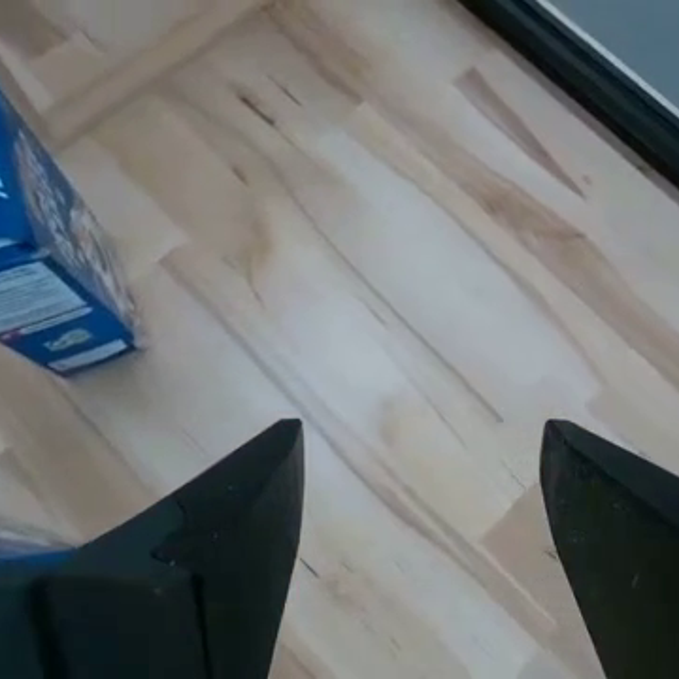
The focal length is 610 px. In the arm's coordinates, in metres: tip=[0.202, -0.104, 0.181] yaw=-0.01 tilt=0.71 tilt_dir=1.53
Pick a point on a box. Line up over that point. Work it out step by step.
Box: at (10, 263)
Going straight down, the gripper lands at: (381, 520)
Gap right in the image ≈ -0.123 m
Gap up in the image ≈ 0.070 m
Image right, in the arm's axes = (cos(yaw), sin(yaw)) = (cos(-0.01), sin(-0.01)) = (1.000, -0.010)
Image up, in the arm's axes = (-sin(yaw), cos(yaw)) = (0.010, 1.000)
Move = gap right × image right + gap up × image up = -0.123 × (1.000, -0.010) + 0.070 × (0.010, 1.000) = (-0.122, 0.071) m
New position = tip + move = (0.202, -0.104) + (-0.122, 0.071) = (0.080, -0.033) m
Distance to move = √((-0.122)² + 0.071²) = 0.141 m
Lined up to begin with (within 0.02 m)? 0.141 ≥ 0.02, so no
